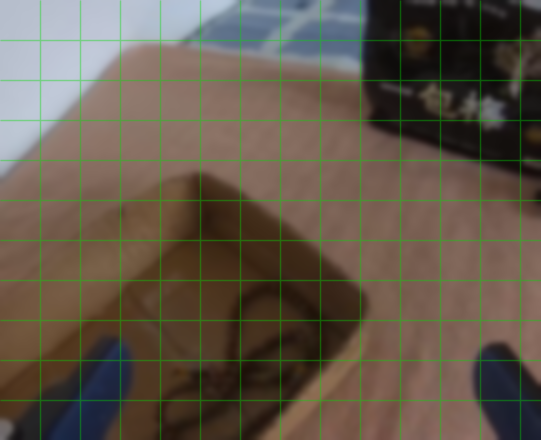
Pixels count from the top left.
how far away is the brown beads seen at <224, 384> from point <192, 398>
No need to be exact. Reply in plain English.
The straight-line distance between point <192, 398> and the brown beads seen at <224, 384> is 23 mm.

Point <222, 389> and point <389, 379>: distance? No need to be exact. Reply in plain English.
As the crow flies, point <222, 389> to point <389, 379> is 103 mm.

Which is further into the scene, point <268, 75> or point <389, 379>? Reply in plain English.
Given point <268, 75> and point <389, 379>, the farther one from the lens is point <268, 75>.

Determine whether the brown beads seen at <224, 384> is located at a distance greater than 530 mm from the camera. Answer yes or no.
No.

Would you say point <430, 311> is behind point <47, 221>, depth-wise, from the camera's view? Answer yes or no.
No.

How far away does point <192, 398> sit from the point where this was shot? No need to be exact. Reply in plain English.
From where the picture was taken, point <192, 398> is about 252 mm away.

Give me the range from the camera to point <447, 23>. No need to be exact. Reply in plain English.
Relative to the camera, point <447, 23> sits at a depth of 303 mm.

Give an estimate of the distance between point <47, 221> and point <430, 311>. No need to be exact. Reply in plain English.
Going straight from point <47, 221> to point <430, 311> covers 340 mm.

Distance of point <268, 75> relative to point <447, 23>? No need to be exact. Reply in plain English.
The Euclidean distance from point <447, 23> to point <268, 75> measures 229 mm.

